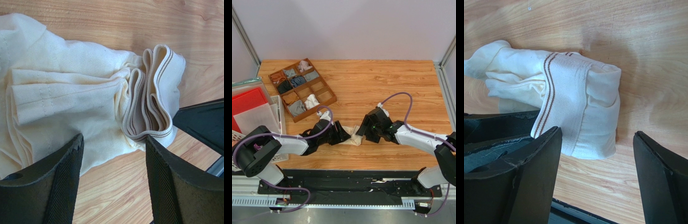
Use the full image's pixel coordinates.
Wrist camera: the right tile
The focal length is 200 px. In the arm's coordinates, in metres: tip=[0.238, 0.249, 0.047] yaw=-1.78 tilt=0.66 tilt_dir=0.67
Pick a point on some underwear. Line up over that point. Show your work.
Underwear: pixel (560, 102)
Where the gripper would land: (598, 132)
Error right in the picture: about -0.029 m
Error up in the picture: about 0.020 m
Picture right, in the arm's axes = (cos(yaw), sin(yaw)) = (cos(-1.78), sin(-1.78)) = (-0.208, -0.978)
Picture up, in the arm's axes = (-sin(yaw), cos(yaw)) = (0.978, -0.208)
Move = error right * picture right + error up * picture up = -0.029 * (-0.208, -0.978) + 0.020 * (0.978, -0.208) = (0.026, 0.024) m
Target = tip + move = (0.238, 0.249) + (0.026, 0.024) = (0.264, 0.273) m
Distance to move = sqrt(0.026^2 + 0.024^2) = 0.035 m
Already lined up (within 0.02 m)? 0.035 >= 0.02, so no
